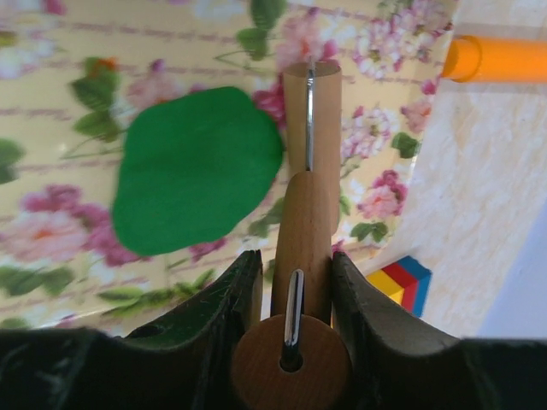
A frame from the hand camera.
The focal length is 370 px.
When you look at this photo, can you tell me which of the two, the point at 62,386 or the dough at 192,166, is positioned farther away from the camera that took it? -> dough at 192,166
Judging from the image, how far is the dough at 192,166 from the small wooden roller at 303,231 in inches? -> 3.1
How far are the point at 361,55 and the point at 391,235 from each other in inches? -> 6.8
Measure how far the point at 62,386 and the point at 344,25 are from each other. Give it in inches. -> 8.5
